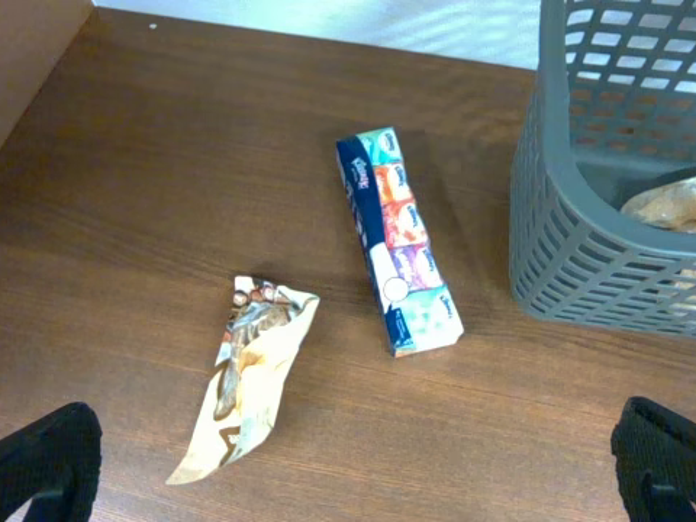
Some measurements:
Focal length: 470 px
Q1. Calculate the distance from the spot at (154,92) to the spot at (435,173). I need it in centimeters. Just the number.
A1. 42.1

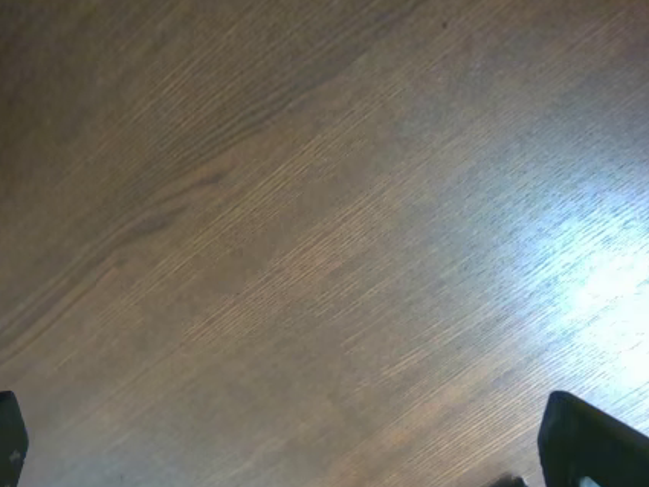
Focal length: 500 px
Q2. Calculate the distance from the spot at (252,16) to the spot at (229,133). I need it in centimeters. Just the number.
A2. 7.4

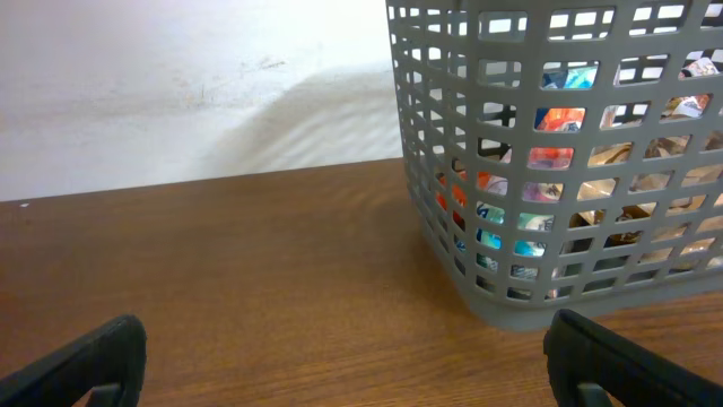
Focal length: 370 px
Q3. Calculate the distance from the spot at (306,254) to the spot at (498,340). I need it in centimeters. Just the number.
A3. 21.7

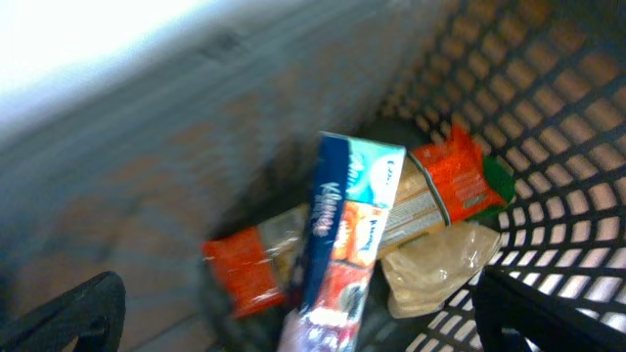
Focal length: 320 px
Q4. Calculate the distance from the spot at (270,307) to the spot at (230,64). I need it in centimeters. Just the number.
A4. 27.1

